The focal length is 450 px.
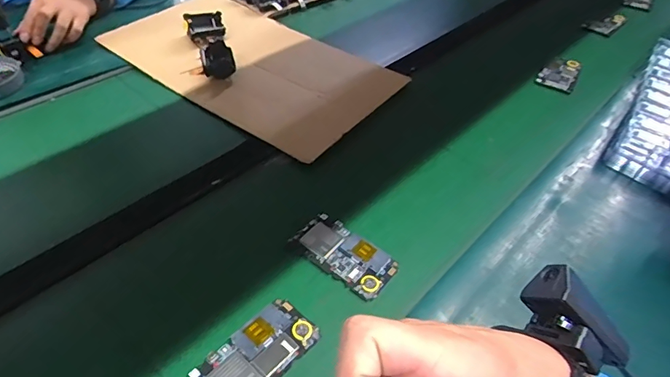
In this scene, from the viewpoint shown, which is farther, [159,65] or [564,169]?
[159,65]

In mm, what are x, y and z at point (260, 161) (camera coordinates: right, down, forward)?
(-106, -39, 639)

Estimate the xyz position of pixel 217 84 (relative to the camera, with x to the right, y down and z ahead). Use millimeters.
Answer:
(-199, -176, 764)

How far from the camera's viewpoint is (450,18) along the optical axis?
106.1cm

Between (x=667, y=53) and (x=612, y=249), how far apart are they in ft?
1.715

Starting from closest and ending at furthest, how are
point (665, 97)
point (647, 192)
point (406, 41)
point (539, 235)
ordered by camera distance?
point (539, 235), point (647, 192), point (665, 97), point (406, 41)

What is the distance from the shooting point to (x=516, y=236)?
0.581 meters

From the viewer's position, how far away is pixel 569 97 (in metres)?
0.818

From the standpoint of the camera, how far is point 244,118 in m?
0.706

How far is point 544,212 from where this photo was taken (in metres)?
0.611

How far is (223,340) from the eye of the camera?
463 millimetres

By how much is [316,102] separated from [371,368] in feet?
1.985

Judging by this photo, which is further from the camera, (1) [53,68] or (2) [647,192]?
(1) [53,68]

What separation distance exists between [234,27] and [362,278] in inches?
23.32

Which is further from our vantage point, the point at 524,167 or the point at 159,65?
the point at 159,65

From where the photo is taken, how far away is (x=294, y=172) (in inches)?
25.50

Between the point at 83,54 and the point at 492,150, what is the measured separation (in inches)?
29.23

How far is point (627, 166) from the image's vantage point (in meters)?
0.668

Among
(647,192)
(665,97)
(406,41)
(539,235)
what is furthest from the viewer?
(406,41)

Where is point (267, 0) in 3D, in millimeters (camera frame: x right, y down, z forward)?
(-142, -397, 953)

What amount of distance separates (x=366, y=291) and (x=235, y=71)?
471 mm

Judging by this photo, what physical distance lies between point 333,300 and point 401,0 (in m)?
0.838

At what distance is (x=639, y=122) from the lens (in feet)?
2.368
